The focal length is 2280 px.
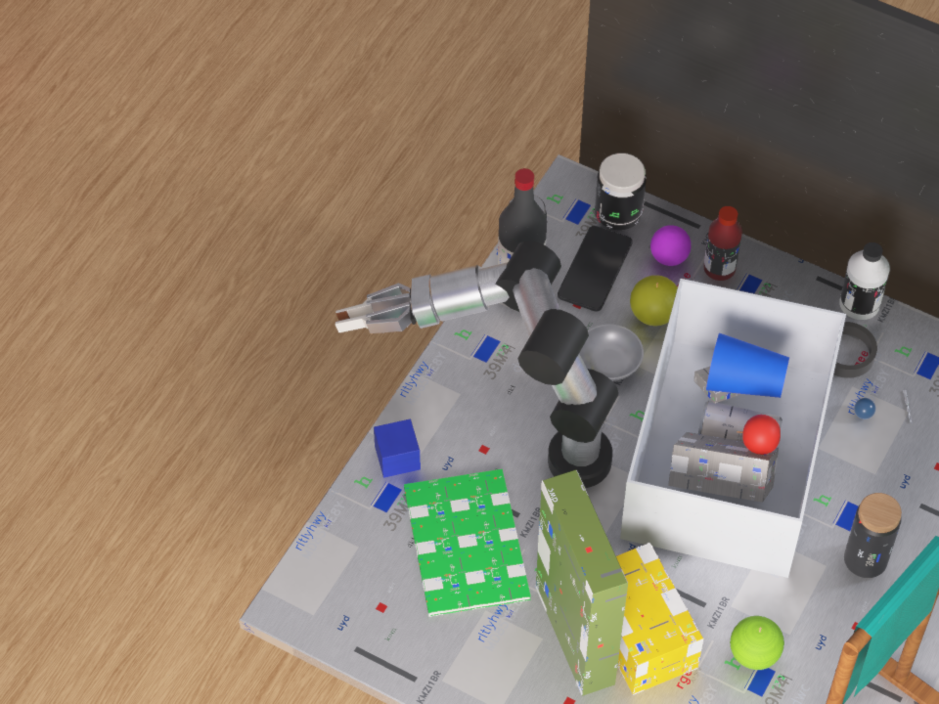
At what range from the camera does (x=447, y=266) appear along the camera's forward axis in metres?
4.580

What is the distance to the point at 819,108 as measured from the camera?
143.68 inches

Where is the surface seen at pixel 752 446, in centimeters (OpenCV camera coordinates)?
(42.3, 14.1, 341.5)

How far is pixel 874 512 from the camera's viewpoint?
333.6 centimetres

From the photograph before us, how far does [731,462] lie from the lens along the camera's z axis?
134.40 inches

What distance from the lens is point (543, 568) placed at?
334.1cm

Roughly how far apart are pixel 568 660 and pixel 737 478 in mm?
371

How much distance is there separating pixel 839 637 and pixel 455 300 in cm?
76.8

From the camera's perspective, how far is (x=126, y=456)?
170.48 inches

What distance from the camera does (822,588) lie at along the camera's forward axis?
11.284ft

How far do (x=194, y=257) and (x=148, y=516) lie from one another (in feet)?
1.970

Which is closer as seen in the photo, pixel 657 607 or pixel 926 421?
pixel 657 607

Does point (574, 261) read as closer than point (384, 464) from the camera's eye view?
No

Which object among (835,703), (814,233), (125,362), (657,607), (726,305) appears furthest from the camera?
(125,362)

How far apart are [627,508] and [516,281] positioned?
1.256ft

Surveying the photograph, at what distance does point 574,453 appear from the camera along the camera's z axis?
3.489 meters

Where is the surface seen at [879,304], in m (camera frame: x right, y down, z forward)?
(0.665, -0.077, 3.704)

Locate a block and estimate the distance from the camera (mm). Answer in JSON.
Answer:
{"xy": [397, 448], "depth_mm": 3505}
